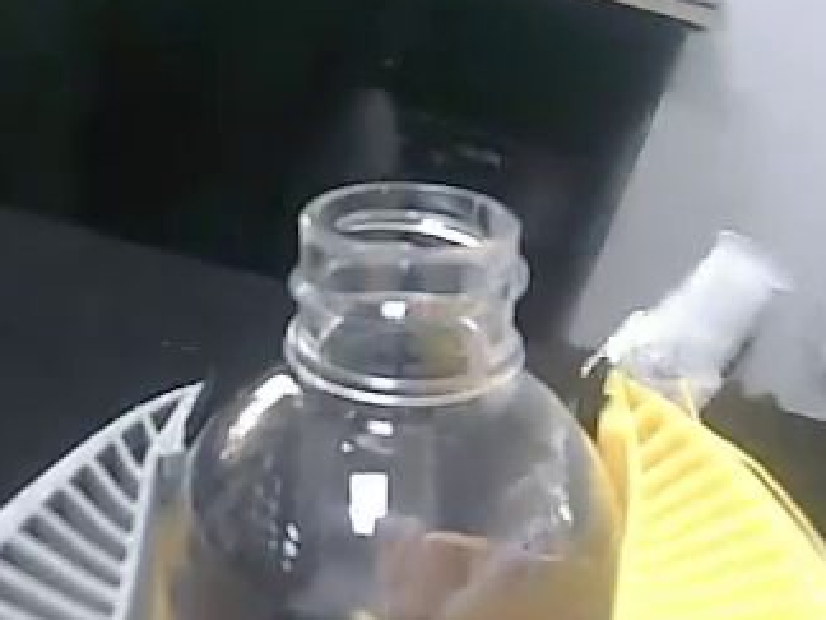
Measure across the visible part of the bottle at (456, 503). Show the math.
True size: about 4.0 cm
Edges: (182, 503), (613, 503)
Size in the image = 613 - 182 = 431 px
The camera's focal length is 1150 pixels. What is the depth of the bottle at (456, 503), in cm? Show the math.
Depth = focal length * true size / size in the image = 1150 * 4.0 / 431 = 10.7 cm
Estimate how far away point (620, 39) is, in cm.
147.7
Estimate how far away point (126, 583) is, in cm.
9.6
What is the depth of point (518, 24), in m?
1.458
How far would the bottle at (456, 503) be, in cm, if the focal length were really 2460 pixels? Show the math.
Depth = focal length * true size / size in the image = 2460 * 4.0 / 431 = 22.8 cm
